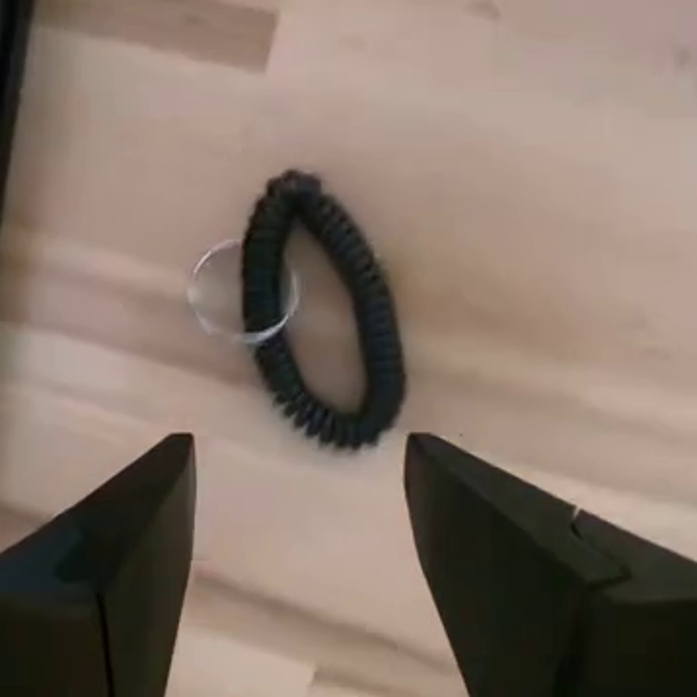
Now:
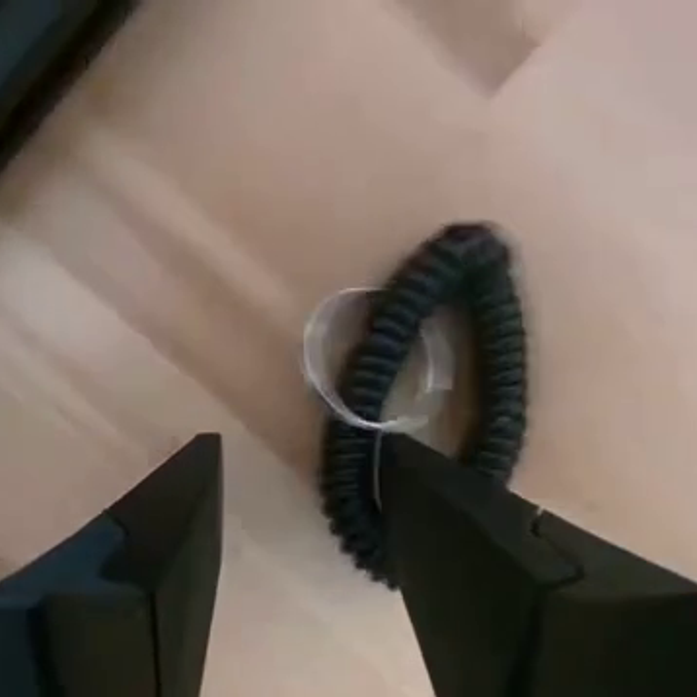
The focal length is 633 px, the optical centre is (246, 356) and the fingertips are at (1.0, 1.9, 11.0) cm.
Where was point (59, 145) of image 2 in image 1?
[14, 260]
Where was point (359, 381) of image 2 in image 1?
[254, 313]
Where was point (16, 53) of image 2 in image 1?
out of view
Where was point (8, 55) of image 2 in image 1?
out of view
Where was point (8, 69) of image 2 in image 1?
out of view
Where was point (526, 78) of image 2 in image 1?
[280, 42]
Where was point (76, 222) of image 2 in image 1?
[56, 303]
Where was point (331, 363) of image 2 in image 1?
[233, 308]
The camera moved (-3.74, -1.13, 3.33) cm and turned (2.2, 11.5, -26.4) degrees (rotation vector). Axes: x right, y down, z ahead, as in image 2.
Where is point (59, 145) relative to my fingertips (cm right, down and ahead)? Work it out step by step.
In image 1: (14, 260)
Lens distortion: small
Corrected for the turn = (14, 260) rotated by (-2.2, -11.5, 26.4) degrees = (-66, 146)
Disparity in x = -66 - 59 = -125 px
Pixels from centre = -66 - 246 = -312 px
Depth = (focal length * move right - pixels from centre * move ahead) / disparity = (633 * (-3.74) - (-312) * 3.33) / (-125) = (-2367.42 - (-1038.96)) / (-125) = -1328.46 / (-125) = 10.6 cm
Right of the camera = (x - centre x) * depth / focal length = (59 - 246) * 10.6 / 633 = -3.1 cm
Down from the camera = (y - centre y) * depth / focal length = (145 - 356) * 10.6 / 633 = -3.5 cm
From the fingertips = (right, down, depth) - fingertips = (-3.1, -3.5, 10.6) - (1.0, 1.9, 11.0) = (-4.1, -5.4, -0.4) cm
Would the fingertips close on that exact spot? no
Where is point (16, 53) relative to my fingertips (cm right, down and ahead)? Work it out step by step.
In image 1: out of view, so can't triangulate
Depth: about 9.0 cm
Right of the camera = (x - centre x) * depth / focal length = (16 - 246) * 9.0 / 633 = -3.3 cm
Down from the camera = (y - centre y) * depth / focal length = (53 - 356) * 9.0 / 633 = -4.3 cm
From the fingertips = (right, down, depth) - fingertips = (-3.3, -4.3, 9.0) - (1.0, 1.9, 11.0) = (-4.3, -6.2, -2.0) cm
Would the fingertips close on that exact spot? no
